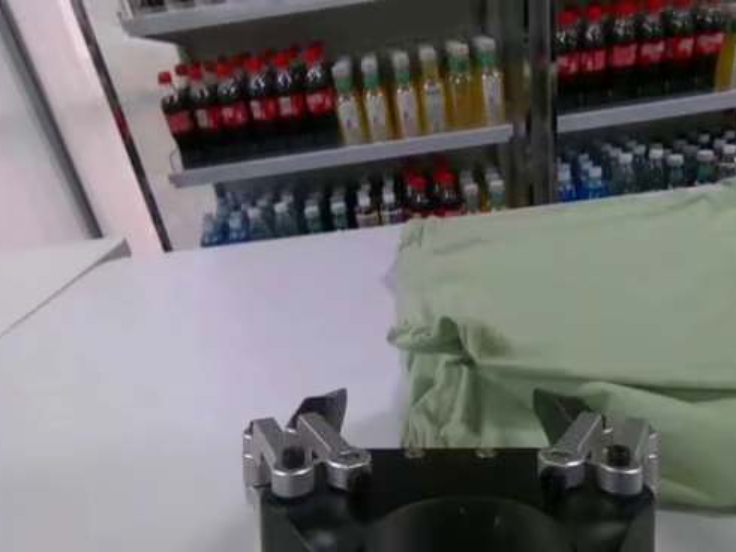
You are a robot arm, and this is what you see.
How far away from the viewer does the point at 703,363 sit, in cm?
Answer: 25.2cm.
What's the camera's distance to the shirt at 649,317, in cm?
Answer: 29.8cm.
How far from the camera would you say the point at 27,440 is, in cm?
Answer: 29.7cm.
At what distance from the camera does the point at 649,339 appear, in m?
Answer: 0.278m.
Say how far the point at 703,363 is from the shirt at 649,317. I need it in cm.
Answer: 5.0cm.
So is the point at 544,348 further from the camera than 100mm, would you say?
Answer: Yes.
